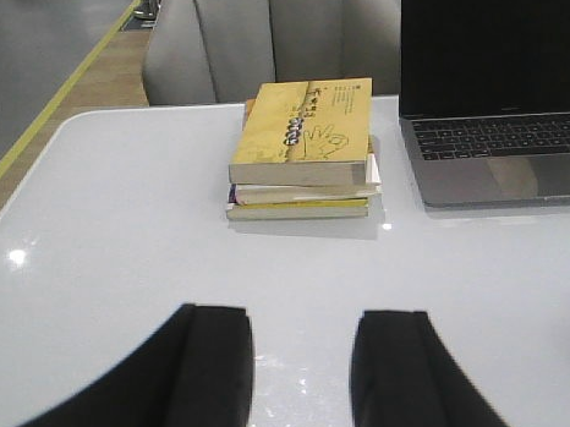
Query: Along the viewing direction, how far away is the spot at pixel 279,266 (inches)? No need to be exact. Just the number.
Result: 23
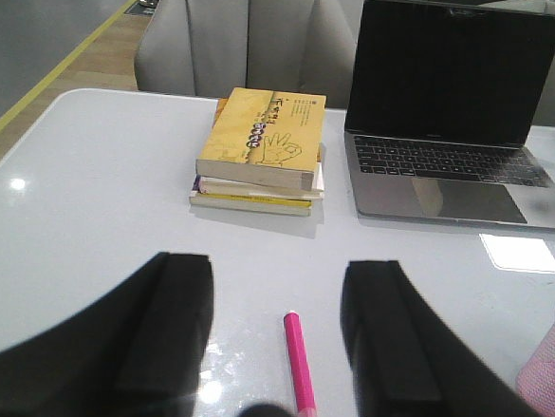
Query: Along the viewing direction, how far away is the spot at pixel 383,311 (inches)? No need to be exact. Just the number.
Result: 4
